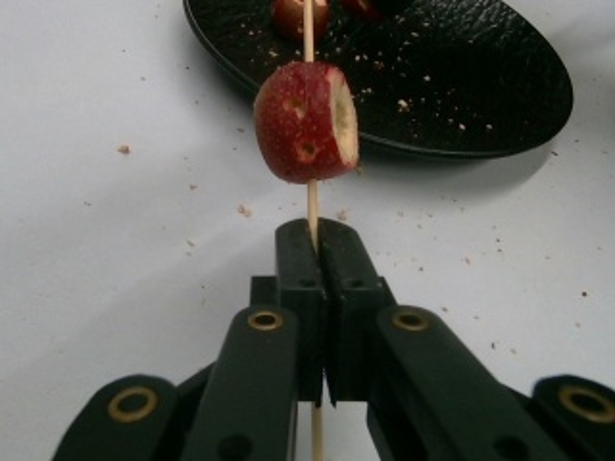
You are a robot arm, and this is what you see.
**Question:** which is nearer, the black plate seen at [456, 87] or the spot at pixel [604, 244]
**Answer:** the spot at pixel [604, 244]

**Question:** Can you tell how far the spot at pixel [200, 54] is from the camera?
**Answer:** 8.2 inches

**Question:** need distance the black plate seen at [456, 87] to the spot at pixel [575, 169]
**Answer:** 2.9 inches

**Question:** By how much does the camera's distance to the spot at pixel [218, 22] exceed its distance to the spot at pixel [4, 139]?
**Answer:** 1.9 inches

